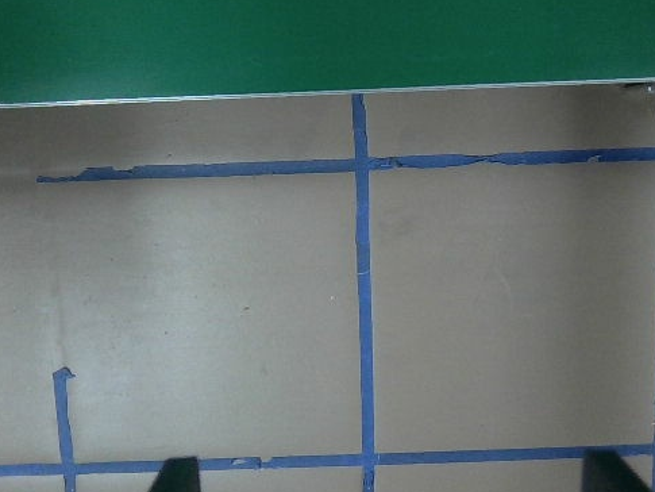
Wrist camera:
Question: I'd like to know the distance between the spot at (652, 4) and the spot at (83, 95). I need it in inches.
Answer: Approx. 14.6 inches.

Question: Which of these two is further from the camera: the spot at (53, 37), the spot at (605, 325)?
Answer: The spot at (605, 325).

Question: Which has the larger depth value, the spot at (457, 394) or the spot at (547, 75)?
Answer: The spot at (457, 394).

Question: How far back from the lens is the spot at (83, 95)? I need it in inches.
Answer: Approx. 16.0 inches.

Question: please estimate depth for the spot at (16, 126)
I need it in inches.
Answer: Approx. 19.0 inches.

